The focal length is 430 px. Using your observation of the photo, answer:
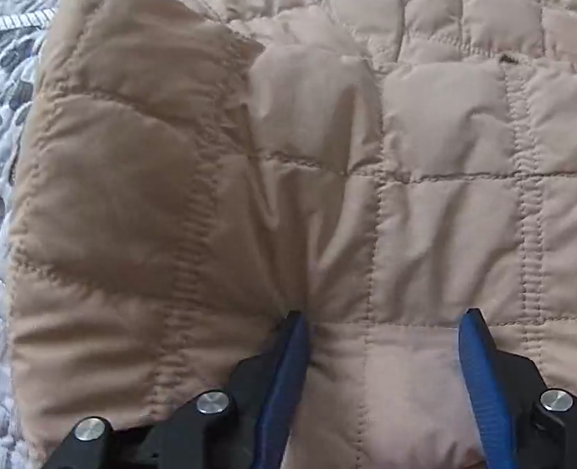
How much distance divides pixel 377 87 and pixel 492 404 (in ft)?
0.41

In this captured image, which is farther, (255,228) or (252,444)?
(255,228)

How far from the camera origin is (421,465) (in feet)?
0.33

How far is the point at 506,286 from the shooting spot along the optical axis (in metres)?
0.12

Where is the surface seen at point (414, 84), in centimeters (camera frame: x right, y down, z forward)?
(4.9, -6.0, 16.0)

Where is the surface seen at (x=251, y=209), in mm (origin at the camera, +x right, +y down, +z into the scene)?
(-12, -8, 135)

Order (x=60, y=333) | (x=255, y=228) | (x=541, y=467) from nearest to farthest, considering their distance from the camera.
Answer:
(x=541, y=467)
(x=60, y=333)
(x=255, y=228)

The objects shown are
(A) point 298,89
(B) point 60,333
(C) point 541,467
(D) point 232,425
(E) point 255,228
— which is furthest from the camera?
(A) point 298,89

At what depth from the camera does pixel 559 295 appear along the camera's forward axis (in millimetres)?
118

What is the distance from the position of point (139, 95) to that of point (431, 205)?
0.10m

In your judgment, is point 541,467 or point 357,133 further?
point 357,133

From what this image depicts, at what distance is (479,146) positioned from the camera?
0.476 feet

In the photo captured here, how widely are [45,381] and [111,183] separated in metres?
0.06

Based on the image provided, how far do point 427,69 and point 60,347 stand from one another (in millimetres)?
167

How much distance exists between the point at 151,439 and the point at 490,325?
99mm

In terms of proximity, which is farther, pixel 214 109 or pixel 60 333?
pixel 214 109

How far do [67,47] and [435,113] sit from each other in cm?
13.7

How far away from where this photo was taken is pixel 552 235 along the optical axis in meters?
0.13

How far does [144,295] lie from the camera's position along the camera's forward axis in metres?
0.12

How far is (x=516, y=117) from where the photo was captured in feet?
0.49

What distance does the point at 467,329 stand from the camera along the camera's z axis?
0.350ft

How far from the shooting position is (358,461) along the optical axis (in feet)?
0.34

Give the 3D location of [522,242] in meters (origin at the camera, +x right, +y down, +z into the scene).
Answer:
(0.077, 0.004, 0.128)
